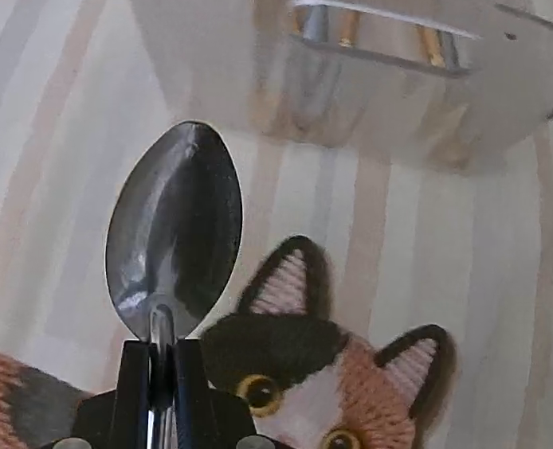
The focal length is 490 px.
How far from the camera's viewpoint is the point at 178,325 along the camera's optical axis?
0.362 feet

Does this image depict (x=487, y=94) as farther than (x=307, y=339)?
No

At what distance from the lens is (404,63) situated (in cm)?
13.5

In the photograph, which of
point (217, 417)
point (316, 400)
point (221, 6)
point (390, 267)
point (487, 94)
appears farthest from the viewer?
point (390, 267)

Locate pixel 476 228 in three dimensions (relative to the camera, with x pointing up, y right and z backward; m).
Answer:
(-0.002, 0.089, -0.204)

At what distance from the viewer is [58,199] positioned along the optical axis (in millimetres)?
184

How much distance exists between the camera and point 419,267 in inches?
7.68

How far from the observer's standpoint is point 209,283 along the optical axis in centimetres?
11.6

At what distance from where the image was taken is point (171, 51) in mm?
144

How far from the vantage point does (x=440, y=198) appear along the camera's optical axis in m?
0.205

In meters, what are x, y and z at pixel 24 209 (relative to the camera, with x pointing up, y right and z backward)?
(0.006, -0.102, -0.181)

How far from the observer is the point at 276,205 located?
0.639 ft

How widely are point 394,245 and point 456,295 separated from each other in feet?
0.113

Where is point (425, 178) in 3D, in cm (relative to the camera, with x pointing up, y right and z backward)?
(1.9, 6.5, -20.7)

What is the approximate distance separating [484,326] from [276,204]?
0.103 meters

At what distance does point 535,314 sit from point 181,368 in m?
0.170

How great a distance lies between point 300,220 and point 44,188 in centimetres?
10.5

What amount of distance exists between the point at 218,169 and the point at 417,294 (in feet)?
0.368

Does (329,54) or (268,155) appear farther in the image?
(268,155)

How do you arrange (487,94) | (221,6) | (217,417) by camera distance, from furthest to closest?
(487,94) > (221,6) > (217,417)

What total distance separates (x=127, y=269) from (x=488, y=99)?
0.121 meters

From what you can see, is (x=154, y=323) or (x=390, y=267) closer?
(x=154, y=323)

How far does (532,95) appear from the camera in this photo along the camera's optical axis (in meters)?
0.136
